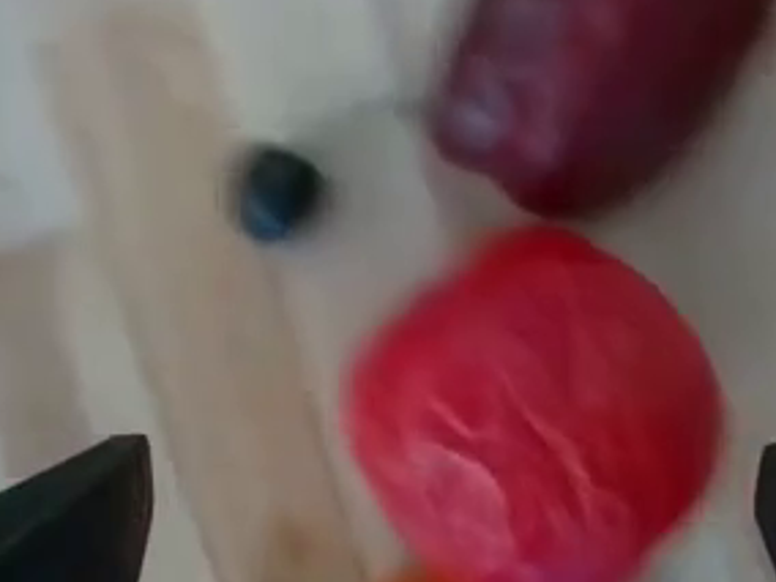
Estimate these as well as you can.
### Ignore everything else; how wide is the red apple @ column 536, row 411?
Around 7.2 centimetres across.

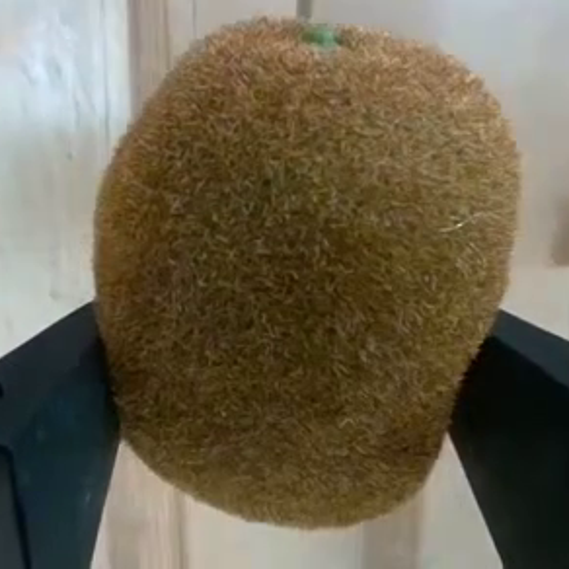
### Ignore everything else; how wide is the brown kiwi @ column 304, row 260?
Around 5.3 centimetres across.

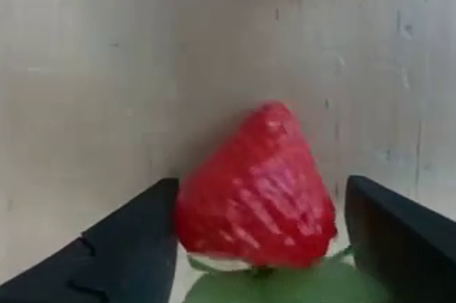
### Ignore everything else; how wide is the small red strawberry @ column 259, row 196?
Around 3.0 centimetres across.

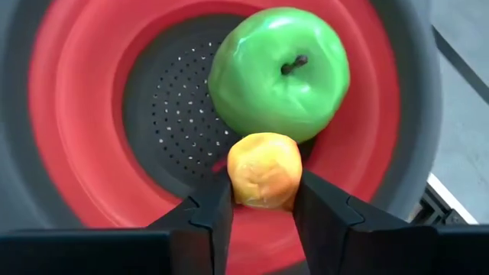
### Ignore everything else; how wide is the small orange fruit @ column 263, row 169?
Around 2.7 centimetres across.

